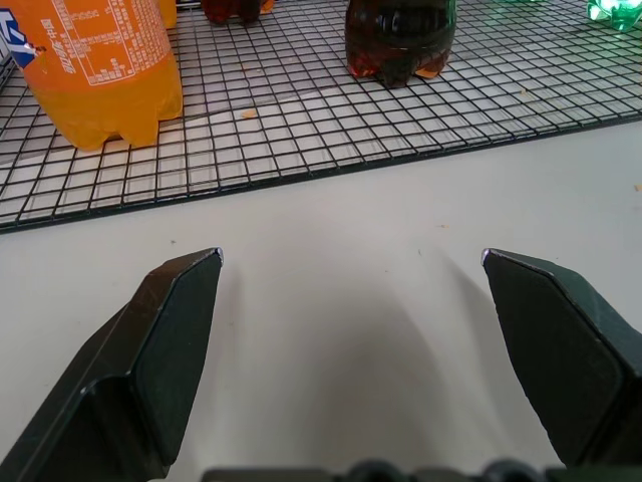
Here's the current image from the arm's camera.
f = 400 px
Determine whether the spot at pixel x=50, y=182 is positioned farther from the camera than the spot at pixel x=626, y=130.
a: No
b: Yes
a
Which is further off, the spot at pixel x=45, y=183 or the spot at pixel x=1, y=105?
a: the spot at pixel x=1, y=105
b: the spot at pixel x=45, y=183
a
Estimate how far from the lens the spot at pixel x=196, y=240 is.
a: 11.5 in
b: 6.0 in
b
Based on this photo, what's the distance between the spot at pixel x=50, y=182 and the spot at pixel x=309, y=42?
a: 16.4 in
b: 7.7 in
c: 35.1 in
b
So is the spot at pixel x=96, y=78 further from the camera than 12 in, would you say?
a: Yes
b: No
b
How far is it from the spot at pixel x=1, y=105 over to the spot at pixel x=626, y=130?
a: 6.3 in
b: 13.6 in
b
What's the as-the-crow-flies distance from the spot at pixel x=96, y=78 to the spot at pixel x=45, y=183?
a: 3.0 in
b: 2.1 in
b
